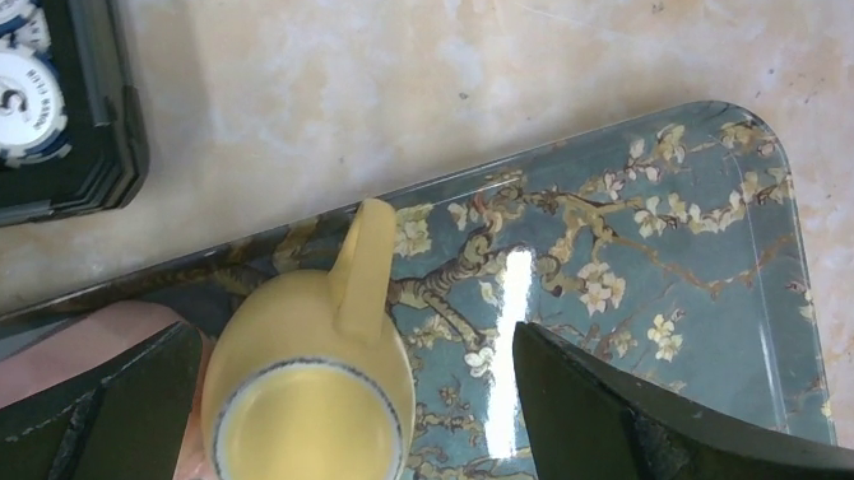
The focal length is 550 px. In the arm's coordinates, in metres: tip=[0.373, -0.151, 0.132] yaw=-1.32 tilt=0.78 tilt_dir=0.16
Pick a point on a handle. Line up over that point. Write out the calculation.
Handle: at (362, 266)
Going straight down, the gripper lands at: (348, 324)
Gap right in the image ~ 0.007 m
Gap up in the image ~ 0.016 m
Image right, in the arm's axes = (cos(yaw), sin(yaw)) = (cos(-1.32), sin(-1.32)) = (0.248, -0.969)
Image up, in the arm's axes = (-sin(yaw), cos(yaw)) = (0.969, 0.248)
Move = gap right * image right + gap up * image up = 0.007 * (0.248, -0.969) + 0.016 * (0.969, 0.248) = (0.017, -0.003) m
Goal = tip + move = (0.373, -0.151) + (0.017, -0.003) = (0.390, -0.154) m
Length of the move = sqrt(0.017**2 + (-0.003)**2) = 0.017 m
Lined up before moving (within 0.02 m)? 0.017 < 0.02, so yes
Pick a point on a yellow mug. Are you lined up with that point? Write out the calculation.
Yellow mug: at (310, 406)
Going straight down, the gripper lands at: (348, 324)
Gap right in the image ~ -0.012 m
Gap up in the image ~ -0.021 m
Image right, in the arm's axes = (cos(yaw), sin(yaw)) = (cos(-1.32), sin(-1.32)) = (0.248, -0.969)
Image up, in the arm's axes = (-sin(yaw), cos(yaw)) = (0.969, 0.248)
Move = gap right * image right + gap up * image up = -0.012 * (0.248, -0.969) + (-0.021) * (0.969, 0.248) = (-0.023, 0.006) m
Goal = tip + move = (0.373, -0.151) + (-0.023, 0.006) = (0.350, -0.145) m
Length of the move = sqrt((-0.023)**2 + 0.006**2) = 0.024 m
Lined up (within 0.02 m)? 0.024 >= 0.02, so no
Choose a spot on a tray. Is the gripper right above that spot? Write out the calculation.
Tray: at (617, 237)
Going straight down, the gripper lands at: (348, 324)
Gap right in the image ~ 0.138 m
Gap up in the image ~ 0.022 m
Image right, in the arm's axes = (cos(yaw), sin(yaw)) = (cos(-1.32), sin(-1.32)) = (0.248, -0.969)
Image up, in the arm's axes = (-sin(yaw), cos(yaw)) = (0.969, 0.248)
Move = gap right * image right + gap up * image up = 0.138 * (0.248, -0.969) + 0.022 * (0.969, 0.248) = (0.056, -0.128) m
Goal = tip + move = (0.373, -0.151) + (0.056, -0.128) = (0.429, -0.279) m
Length of the move = sqrt(0.056**2 + (-0.128)**2) = 0.140 m
Lined up (within 0.02 m)? 0.140 >= 0.02, so no
